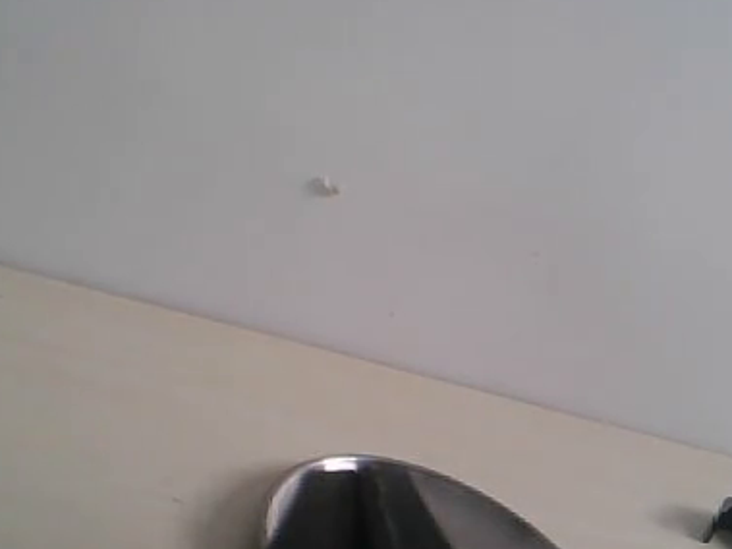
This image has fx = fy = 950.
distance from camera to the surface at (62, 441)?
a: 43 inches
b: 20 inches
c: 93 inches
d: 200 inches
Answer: b: 20 inches
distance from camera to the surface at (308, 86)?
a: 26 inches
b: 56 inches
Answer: a: 26 inches
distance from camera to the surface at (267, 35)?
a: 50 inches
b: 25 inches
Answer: b: 25 inches
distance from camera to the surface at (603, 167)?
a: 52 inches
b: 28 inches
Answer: b: 28 inches
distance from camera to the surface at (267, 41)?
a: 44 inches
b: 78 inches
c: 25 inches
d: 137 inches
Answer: c: 25 inches
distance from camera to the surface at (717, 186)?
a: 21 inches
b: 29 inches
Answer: b: 29 inches
